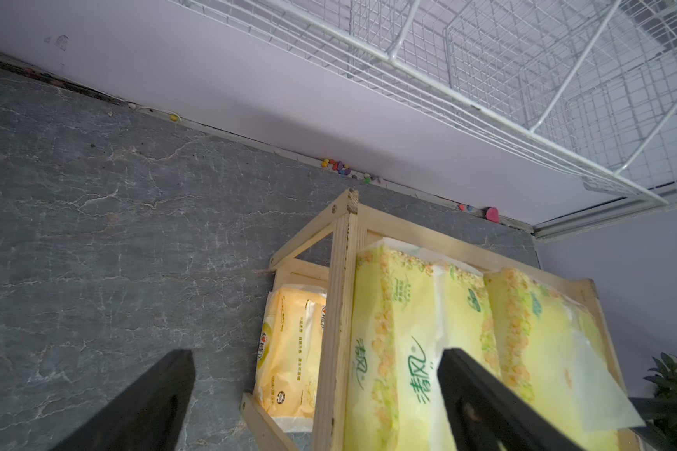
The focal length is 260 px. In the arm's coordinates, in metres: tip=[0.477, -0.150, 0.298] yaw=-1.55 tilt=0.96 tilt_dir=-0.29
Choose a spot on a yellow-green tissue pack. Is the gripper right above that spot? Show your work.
Yellow-green tissue pack: pixel (421, 306)
Spot straight below the gripper: (221, 348)
Error right in the image ~ 0.083 m
Error up in the image ~ 0.024 m
Image right, in the arm's axes = (cos(yaw), sin(yaw)) = (cos(-1.55), sin(-1.55)) = (0.021, -1.000)
Image up, in the arm's axes = (-sin(yaw), cos(yaw)) = (1.000, 0.021)
Move = error right * image right + error up * image up = 0.083 * (0.021, -1.000) + 0.024 * (1.000, 0.021) = (0.026, -0.082) m
New position = tip + move = (0.477, -0.150) + (0.026, -0.082) = (0.503, -0.232) m
Distance to move = sqrt(0.026**2 + (-0.082)**2) = 0.086 m
Lined up (within 0.02 m)? 0.086 >= 0.02, so no
